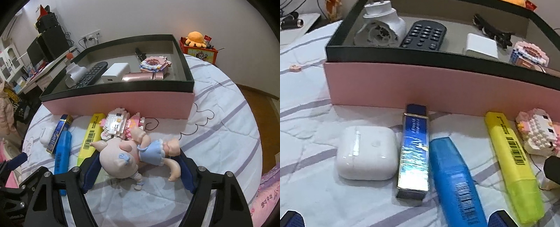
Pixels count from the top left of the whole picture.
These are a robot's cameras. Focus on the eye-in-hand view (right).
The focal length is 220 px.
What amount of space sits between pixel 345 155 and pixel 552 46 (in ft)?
1.036

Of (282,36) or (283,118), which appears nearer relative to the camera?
(283,118)

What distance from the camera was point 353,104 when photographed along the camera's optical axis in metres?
0.192

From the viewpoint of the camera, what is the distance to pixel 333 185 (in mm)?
136

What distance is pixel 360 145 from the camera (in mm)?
144

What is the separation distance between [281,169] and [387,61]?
0.114 meters

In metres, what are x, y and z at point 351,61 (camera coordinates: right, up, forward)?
(-0.051, 0.042, 0.163)

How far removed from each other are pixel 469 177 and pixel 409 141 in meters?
0.050

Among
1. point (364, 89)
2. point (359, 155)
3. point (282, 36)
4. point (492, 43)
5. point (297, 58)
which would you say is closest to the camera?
point (359, 155)

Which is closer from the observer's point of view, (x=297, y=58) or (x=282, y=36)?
(x=297, y=58)

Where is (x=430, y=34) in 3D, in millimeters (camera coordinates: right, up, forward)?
(14, 98, 263)

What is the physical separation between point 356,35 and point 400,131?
130 mm

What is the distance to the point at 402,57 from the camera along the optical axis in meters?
0.163

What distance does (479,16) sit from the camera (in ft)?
1.110

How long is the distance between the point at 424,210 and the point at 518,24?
360 mm

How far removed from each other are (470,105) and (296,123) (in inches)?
5.95

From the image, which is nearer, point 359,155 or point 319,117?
point 359,155

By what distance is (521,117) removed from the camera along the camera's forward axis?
193 millimetres

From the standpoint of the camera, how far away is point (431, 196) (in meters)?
0.142

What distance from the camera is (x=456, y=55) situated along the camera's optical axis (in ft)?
0.531

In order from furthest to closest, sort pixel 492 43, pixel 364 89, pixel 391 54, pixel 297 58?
pixel 492 43, pixel 297 58, pixel 364 89, pixel 391 54

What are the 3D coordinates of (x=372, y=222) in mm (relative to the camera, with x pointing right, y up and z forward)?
(-28, -67, 123)

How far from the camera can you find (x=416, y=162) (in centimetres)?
14.5
